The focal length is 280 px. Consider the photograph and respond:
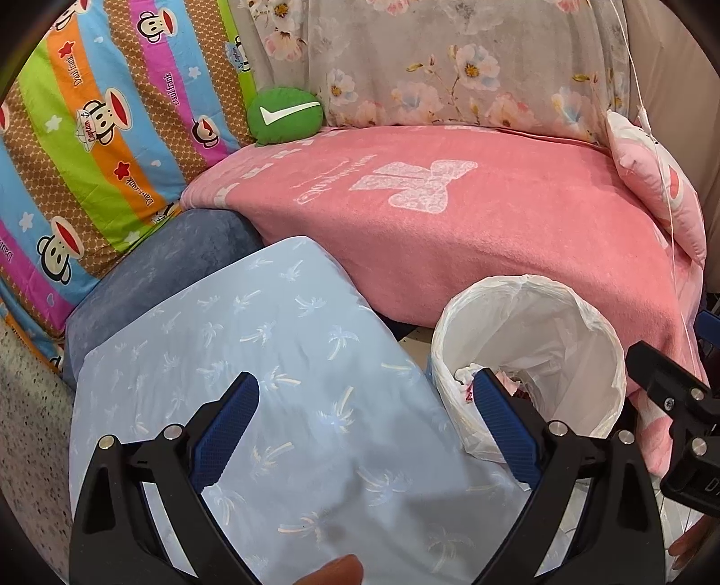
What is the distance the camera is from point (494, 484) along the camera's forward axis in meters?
0.186

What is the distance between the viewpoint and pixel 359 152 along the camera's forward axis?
0.743 metres

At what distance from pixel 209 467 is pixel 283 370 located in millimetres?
264

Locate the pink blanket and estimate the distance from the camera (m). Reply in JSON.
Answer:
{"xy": [450, 225], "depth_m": 0.408}

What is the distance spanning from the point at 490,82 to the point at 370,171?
1.851ft

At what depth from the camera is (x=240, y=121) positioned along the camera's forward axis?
3.214 feet

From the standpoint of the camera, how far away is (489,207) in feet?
1.416

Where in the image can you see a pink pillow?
[657, 189]

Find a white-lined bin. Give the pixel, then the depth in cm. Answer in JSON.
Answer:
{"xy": [531, 360], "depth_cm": 40.3}

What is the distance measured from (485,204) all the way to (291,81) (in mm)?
1146

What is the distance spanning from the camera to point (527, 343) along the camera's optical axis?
39.3cm

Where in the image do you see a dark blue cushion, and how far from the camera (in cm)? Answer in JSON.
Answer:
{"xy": [167, 266], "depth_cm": 62.1}

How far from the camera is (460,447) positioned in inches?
8.63

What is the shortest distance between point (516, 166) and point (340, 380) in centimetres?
60.3

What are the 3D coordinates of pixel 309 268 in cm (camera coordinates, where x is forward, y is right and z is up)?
(45.4, -9.4, 4.2)

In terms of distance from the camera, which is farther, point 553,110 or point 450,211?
point 553,110

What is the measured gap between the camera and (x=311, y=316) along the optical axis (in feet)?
1.238

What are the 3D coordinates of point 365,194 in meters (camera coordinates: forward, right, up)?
(0.511, -0.001, 0.193)

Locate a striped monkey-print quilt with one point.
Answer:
(90, 135)

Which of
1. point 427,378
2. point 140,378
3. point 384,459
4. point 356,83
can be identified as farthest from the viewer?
point 356,83

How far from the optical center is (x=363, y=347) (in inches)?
12.86

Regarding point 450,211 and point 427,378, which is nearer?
point 427,378

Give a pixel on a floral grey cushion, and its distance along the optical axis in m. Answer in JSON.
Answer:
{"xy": [450, 63], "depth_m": 0.651}
